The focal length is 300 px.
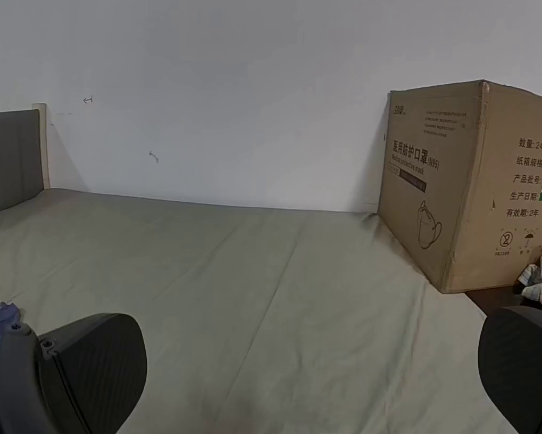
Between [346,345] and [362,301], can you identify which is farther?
[362,301]

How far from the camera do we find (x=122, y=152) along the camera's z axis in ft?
3.86

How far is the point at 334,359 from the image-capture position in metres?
0.47

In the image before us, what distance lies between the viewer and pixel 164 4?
0.96m

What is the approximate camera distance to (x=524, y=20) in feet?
2.76

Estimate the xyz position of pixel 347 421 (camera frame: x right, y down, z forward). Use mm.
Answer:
(91, 287, 354)

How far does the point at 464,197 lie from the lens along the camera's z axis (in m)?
0.56

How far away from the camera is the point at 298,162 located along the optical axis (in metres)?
1.16

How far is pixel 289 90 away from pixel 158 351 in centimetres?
95.6

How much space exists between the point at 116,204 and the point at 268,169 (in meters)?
0.62

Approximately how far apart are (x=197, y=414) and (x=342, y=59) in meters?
1.14

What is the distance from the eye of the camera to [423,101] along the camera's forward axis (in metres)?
0.77

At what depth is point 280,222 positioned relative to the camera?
105.6 centimetres

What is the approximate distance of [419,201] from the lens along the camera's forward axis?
80.0 centimetres

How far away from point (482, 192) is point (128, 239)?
0.92 metres

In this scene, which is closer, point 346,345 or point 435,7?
point 346,345

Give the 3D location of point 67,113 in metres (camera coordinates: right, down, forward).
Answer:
(-0.937, -0.412, 1.129)

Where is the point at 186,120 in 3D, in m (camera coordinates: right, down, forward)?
(-0.340, -0.365, 1.122)

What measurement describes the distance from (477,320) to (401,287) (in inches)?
7.87

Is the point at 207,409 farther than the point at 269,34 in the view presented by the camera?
No

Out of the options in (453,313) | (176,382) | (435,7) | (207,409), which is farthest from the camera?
(435,7)

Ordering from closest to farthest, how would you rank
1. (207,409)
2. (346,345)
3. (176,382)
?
(207,409) → (176,382) → (346,345)

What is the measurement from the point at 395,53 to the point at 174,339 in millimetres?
1171
